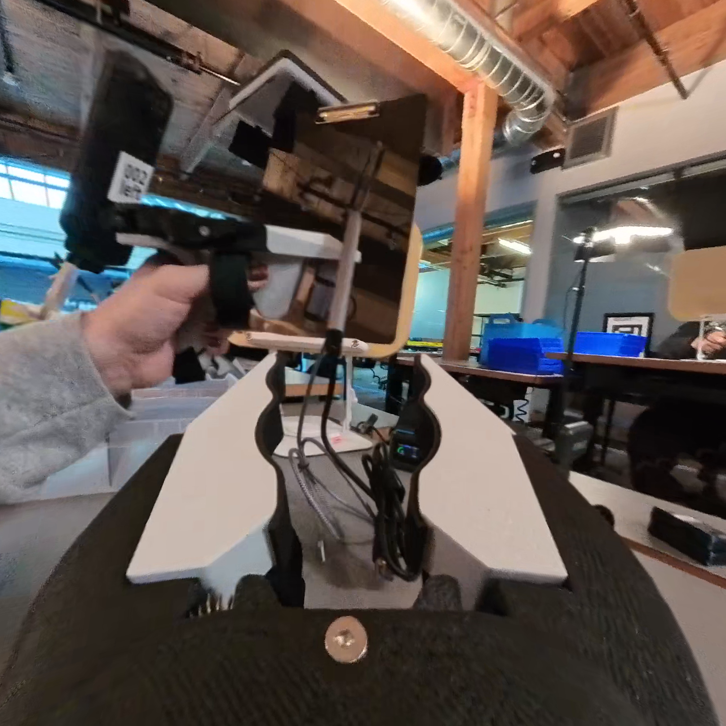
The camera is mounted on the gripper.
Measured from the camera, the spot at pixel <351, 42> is 264.3 cm away.
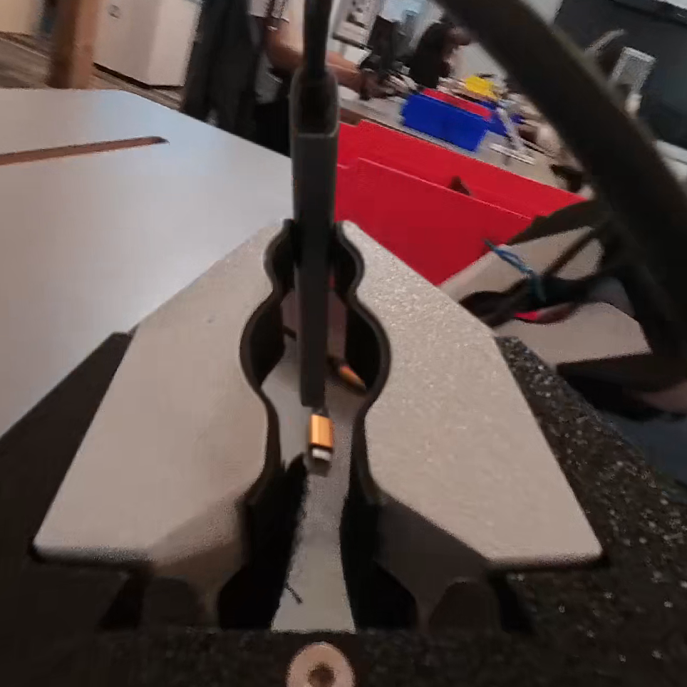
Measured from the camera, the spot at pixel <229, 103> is 205.8 cm away.
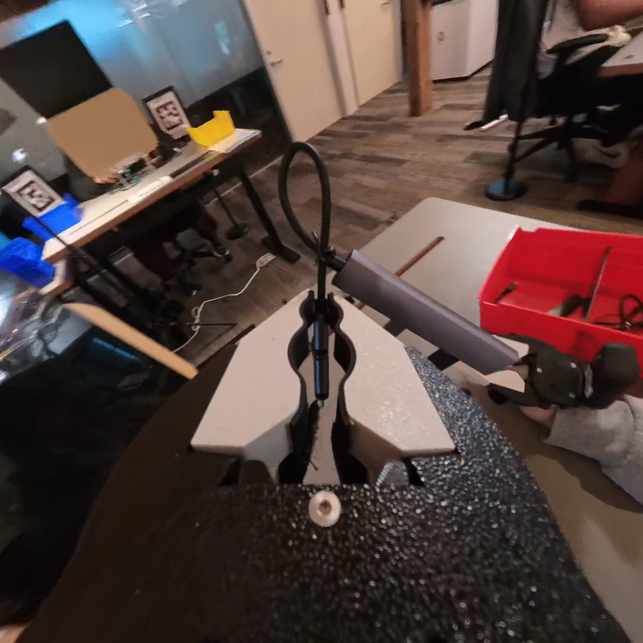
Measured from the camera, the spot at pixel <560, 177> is 178.5 cm away.
